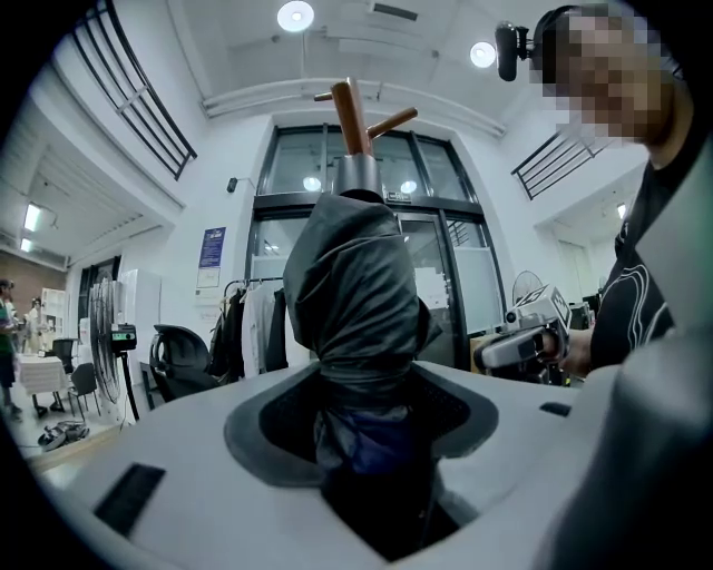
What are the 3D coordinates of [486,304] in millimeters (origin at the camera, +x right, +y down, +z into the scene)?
(1853, 314, 2091)

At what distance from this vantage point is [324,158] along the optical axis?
2.138m

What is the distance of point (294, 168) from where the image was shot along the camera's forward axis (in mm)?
2192

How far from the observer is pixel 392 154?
8.083 feet

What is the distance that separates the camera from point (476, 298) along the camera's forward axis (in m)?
2.079

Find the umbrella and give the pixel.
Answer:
(357, 291)

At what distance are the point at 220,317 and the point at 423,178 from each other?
327.8 centimetres

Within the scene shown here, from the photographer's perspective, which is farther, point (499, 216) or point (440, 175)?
point (440, 175)

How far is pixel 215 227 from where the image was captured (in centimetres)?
148.0

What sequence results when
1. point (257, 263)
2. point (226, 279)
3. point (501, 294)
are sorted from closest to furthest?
1. point (226, 279)
2. point (257, 263)
3. point (501, 294)

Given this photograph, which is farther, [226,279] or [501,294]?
[501,294]

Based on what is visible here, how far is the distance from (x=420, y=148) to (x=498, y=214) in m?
1.729

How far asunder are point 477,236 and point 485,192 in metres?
0.765

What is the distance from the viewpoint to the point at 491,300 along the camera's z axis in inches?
83.45

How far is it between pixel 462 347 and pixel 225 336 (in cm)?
246.3

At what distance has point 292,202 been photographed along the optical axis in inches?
74.18

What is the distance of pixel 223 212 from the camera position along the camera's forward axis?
1524mm

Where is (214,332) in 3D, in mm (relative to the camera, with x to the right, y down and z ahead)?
(-1271, 438, 1186)
